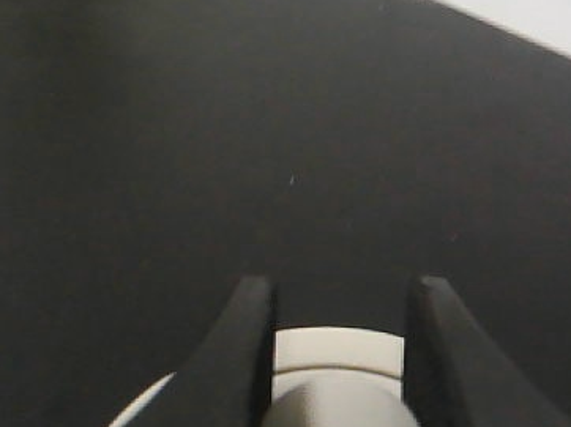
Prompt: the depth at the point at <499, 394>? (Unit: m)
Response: ~0.087 meters

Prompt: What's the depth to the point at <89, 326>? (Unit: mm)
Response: ~396 millimeters

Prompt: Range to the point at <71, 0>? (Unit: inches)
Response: ~31.8 inches

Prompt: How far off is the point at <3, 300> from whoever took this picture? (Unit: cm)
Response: ~41.3 centimeters

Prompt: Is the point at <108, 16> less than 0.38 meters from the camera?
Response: No

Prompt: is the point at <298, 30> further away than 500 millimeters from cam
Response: Yes

